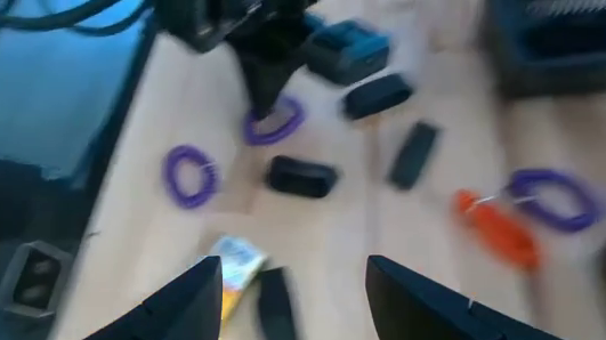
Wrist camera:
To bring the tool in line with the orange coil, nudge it right.
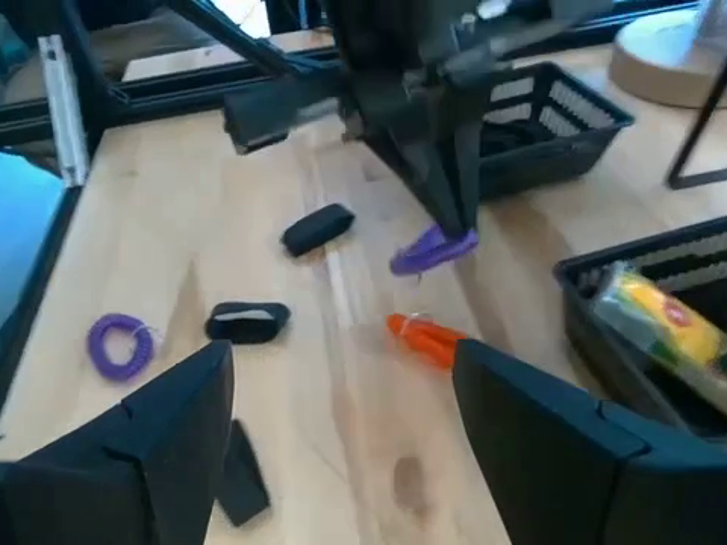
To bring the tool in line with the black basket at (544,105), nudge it right.
